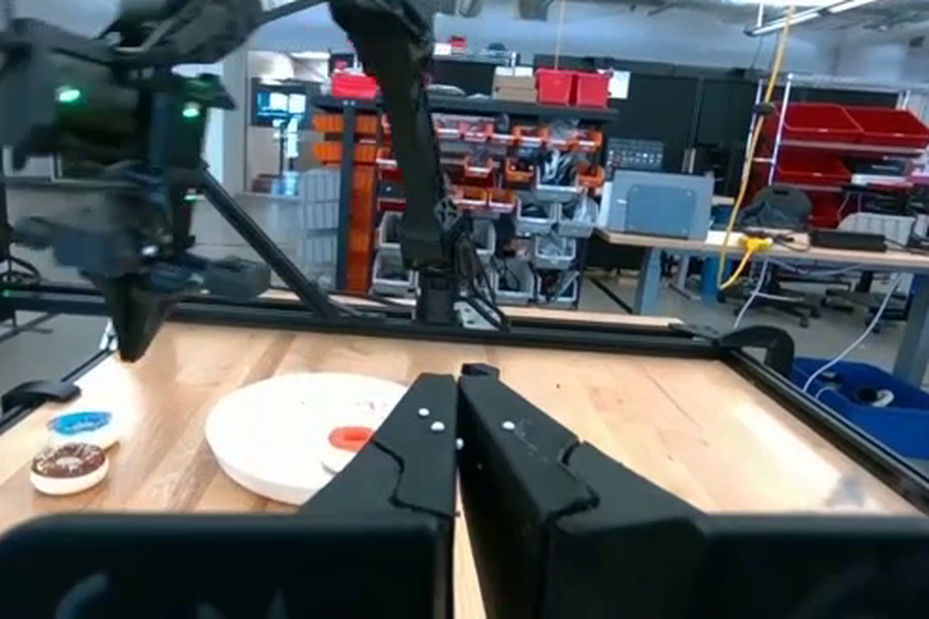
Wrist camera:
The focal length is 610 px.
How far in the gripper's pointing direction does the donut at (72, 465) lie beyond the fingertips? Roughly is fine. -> about 25 cm
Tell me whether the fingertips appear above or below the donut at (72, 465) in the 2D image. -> above
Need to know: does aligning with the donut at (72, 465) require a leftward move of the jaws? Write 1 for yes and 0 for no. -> 1
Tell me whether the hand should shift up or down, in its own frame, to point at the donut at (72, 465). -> down
